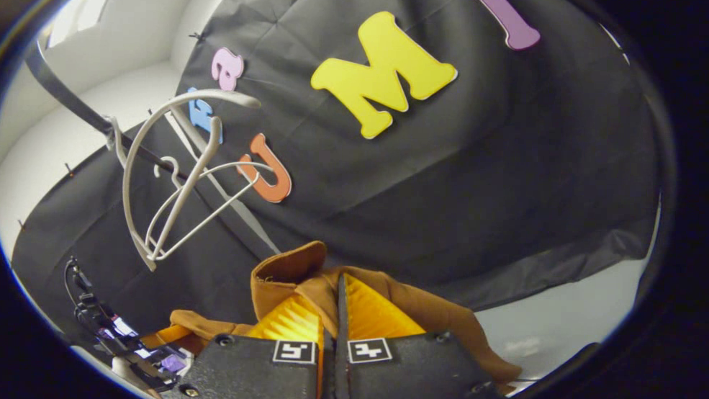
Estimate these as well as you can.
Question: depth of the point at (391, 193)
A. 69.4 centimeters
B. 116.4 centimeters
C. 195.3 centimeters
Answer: A. 69.4 centimeters

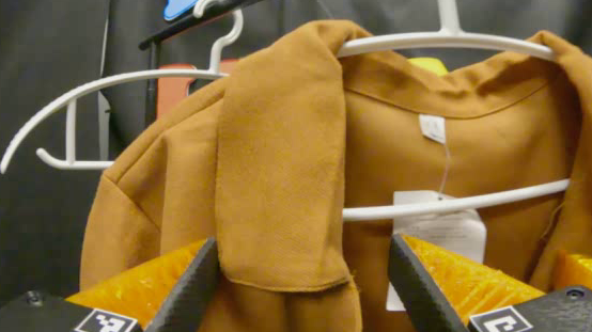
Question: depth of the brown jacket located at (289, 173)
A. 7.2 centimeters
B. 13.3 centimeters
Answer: B. 13.3 centimeters

